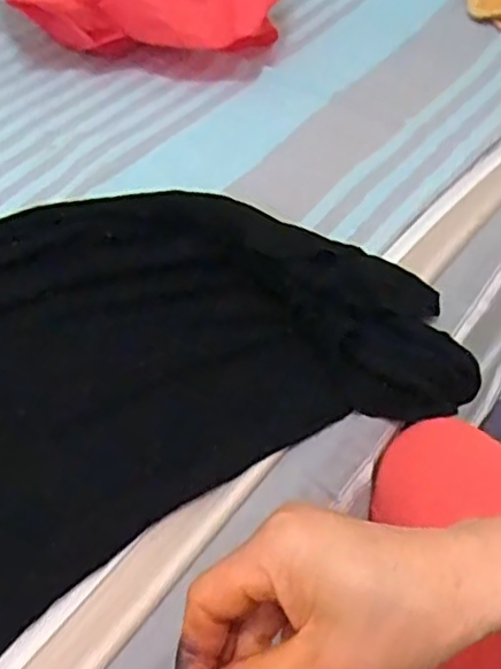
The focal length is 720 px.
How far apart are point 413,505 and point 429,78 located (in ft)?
1.621

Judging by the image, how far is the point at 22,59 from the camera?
0.897 meters

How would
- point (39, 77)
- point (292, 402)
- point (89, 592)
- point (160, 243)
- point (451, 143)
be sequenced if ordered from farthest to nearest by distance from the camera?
point (39, 77)
point (451, 143)
point (160, 243)
point (292, 402)
point (89, 592)

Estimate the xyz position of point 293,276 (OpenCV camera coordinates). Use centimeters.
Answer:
(3.4, -4.6, 57.5)

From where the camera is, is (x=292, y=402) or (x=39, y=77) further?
(x=39, y=77)

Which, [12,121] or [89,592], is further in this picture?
[12,121]

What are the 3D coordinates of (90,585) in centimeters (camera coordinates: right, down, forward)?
(-10.2, 16.0, 45.2)

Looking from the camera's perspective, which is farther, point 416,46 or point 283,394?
point 416,46

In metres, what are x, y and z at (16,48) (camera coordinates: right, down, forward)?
(-0.292, -0.357, 0.909)

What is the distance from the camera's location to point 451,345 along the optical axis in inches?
24.05

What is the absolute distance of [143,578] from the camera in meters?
0.456

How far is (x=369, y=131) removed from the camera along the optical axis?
2.688 ft

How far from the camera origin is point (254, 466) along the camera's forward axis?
0.496 metres

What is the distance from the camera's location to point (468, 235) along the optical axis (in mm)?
687

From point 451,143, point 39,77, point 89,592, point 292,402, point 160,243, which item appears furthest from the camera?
point 39,77

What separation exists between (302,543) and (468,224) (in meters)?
0.503

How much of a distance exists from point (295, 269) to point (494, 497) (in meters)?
0.240

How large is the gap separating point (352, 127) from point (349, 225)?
204mm

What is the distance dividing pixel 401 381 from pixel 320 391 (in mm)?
75

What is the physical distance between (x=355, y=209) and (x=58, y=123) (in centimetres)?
34.1

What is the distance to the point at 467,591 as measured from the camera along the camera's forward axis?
0.261 meters

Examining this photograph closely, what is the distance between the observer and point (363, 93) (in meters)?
0.793

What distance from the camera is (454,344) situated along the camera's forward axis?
2.014 feet
